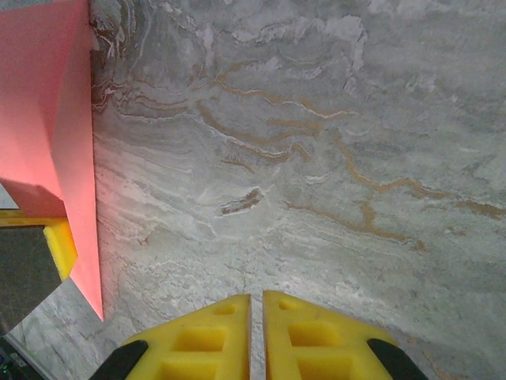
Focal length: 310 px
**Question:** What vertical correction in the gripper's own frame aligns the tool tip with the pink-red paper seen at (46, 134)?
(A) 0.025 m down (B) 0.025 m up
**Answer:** (B) 0.025 m up

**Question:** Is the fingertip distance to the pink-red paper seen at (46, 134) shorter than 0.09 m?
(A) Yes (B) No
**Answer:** (B) No

